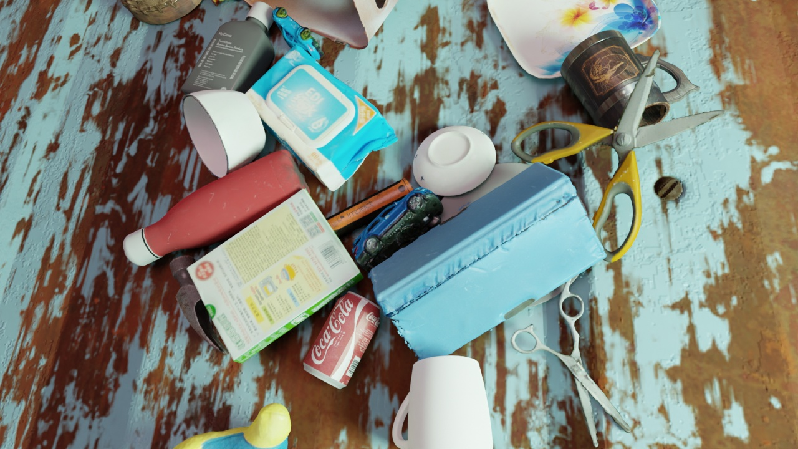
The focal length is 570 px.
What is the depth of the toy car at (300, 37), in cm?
82.0
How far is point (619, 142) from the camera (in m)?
0.61
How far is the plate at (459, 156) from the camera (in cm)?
69.4
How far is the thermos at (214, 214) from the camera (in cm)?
71.6
